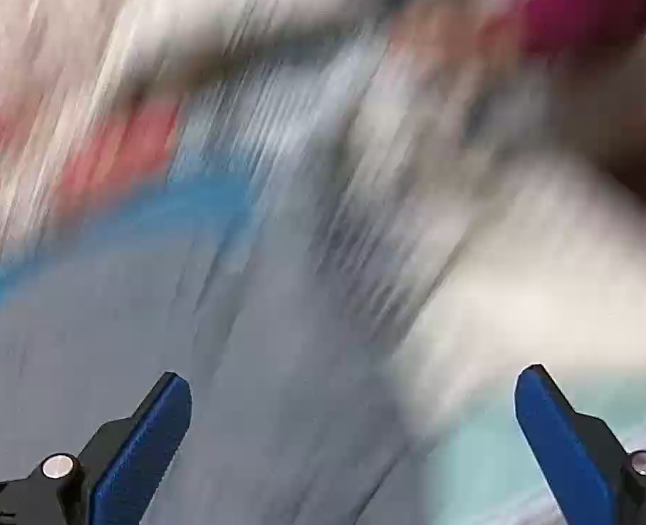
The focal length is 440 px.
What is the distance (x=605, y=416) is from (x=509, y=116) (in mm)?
357

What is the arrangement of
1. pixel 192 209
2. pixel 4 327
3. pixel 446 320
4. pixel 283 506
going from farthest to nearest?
pixel 192 209 > pixel 4 327 > pixel 446 320 > pixel 283 506

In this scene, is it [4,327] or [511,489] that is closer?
[511,489]

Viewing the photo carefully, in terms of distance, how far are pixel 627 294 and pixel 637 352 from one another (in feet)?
0.179

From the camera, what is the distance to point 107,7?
105.4cm

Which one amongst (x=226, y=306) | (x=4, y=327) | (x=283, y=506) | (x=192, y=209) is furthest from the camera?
(x=192, y=209)

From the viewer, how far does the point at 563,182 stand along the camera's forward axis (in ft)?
1.225

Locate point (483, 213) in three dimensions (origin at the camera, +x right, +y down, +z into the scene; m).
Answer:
(0.145, -0.045, 0.378)

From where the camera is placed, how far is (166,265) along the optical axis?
422 millimetres

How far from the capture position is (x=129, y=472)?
7.6 cm

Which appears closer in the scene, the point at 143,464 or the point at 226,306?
the point at 143,464

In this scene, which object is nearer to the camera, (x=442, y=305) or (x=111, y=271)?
(x=442, y=305)

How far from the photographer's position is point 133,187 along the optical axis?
700mm

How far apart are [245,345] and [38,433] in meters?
0.201

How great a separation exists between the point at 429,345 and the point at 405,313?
0.117 ft

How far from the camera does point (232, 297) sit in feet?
1.215

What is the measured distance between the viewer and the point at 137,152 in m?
0.694

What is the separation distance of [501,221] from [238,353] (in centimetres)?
25.0

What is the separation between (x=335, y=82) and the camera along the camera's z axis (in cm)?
39.5

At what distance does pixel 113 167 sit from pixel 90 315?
39.2 cm

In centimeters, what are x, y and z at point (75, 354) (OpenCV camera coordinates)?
(-23.2, 8.5, 35.7)

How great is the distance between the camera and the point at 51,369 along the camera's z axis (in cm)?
34.8

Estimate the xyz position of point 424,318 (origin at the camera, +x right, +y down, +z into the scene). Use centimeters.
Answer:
(7.4, 4.1, 31.3)
